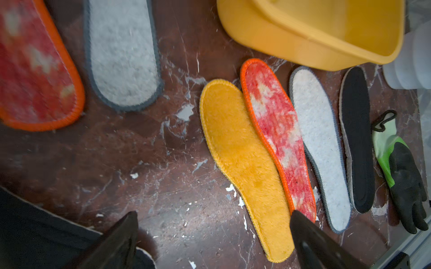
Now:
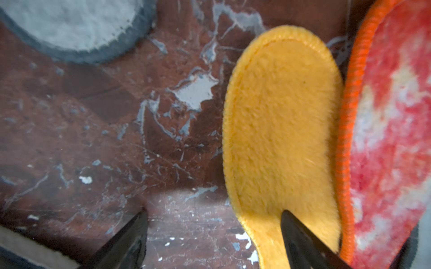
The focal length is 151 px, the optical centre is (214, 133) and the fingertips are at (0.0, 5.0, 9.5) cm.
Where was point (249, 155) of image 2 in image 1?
[217, 134]
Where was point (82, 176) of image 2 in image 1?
[132, 174]
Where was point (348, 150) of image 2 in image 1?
[255, 118]
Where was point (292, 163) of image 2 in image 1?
[237, 132]
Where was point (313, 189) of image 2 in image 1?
[251, 143]
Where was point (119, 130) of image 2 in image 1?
[152, 140]
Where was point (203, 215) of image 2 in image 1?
[204, 180]
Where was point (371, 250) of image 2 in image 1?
[291, 167]
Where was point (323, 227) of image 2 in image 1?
[265, 162]
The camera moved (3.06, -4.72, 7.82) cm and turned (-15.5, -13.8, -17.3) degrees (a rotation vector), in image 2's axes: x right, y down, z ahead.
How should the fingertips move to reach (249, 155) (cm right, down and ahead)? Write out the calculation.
Match in image 1: (217, 134)
Lens distortion: small
With the camera's turn undone = (217, 134) rotated by (15.5, 13.8, 17.3) degrees = (261, 99)
Shift in y = 99 - 155 = -56 px
Pixels from centre = 99 - 133 = -34 px
Depth = (focal length × move down - pixels from centre × move ahead) / shift = (151 × (-4.72) - (-34) × 7.82) / (-56) = (-712.72 - (-265.88)) / (-56) = -446.84 / (-56) = 8.0 cm
Right of the camera = (x - centre x) × depth / focal length = (249 - 214) × 8.0 / 151 = 1.9 cm
Down from the camera = (y - centre y) × depth / focal length = (155 - 133) × 8.0 / 151 = 1.2 cm
From the fingertips = (right, down, depth) - fingertips = (1.9, 1.2, 8.0) - (0.0, 5.0, 9.5) = (1.9, -3.8, -1.5) cm
If I closed now, would that point be between the fingertips? no
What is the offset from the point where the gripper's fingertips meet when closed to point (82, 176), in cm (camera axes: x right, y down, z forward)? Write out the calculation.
Match in image 1: (132, 174)
Lens distortion: small
With the camera's turn undone = (132, 174) rotated by (15.5, 13.8, 17.3) degrees = (173, 113)
Shift in x = 173 - 82 = 91 px
Pixels from centre = 173 - 214 = -41 px
Depth = (focal length × move right - pixels from centre × move ahead) / shift = (151 × 3.06 - (-41) × 7.82) / 91 = (462.06 - (-320.62)) / 91 = 782.68 / 91 = 8.6 cm
Right of the camera ≈ -7.5 cm
Down from the camera ≈ 2.3 cm
From the fingertips = (right, down, depth) - fingertips = (-7.5, 2.3, 8.6) - (0.0, 5.0, 9.5) = (-7.5, -2.7, -0.9) cm
If I closed now, would that point be between the fingertips? no
